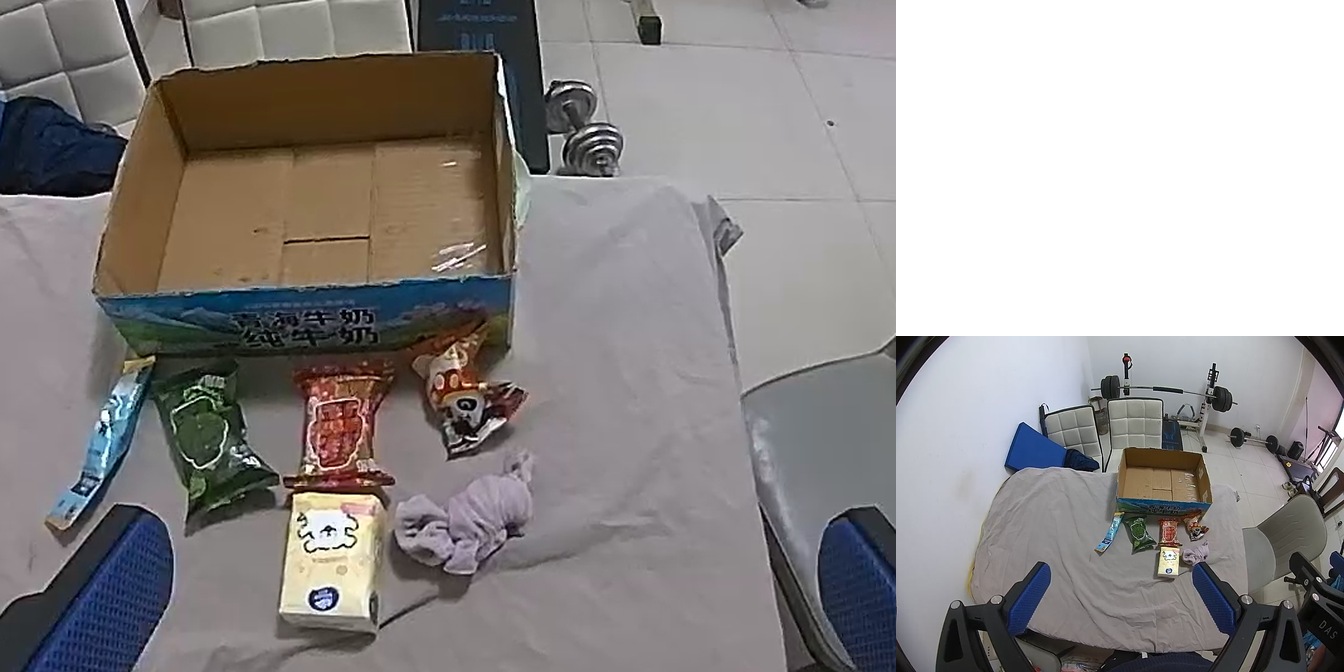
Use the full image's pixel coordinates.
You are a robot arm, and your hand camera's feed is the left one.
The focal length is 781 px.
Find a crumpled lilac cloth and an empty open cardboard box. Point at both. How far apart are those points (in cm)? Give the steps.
Crumpled lilac cloth: pixel (474, 515), depth ≈ 50.8 cm
Empty open cardboard box: pixel (314, 204), depth ≈ 70.1 cm
Difference in the image plane ≈ 27.5 cm
Depth difference = 70.1 - 50.8 = 19.3 cm
Distance = √(difference in the image plane² + depth difference²) = √(27.5² + 19.3²) = 33.6 cm
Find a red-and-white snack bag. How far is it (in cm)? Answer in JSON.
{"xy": [467, 395], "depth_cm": 56.0}
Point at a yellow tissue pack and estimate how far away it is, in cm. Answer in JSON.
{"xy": [332, 559], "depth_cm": 48.5}
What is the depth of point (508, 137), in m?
0.62
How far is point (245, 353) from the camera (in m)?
0.61
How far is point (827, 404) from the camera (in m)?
0.90
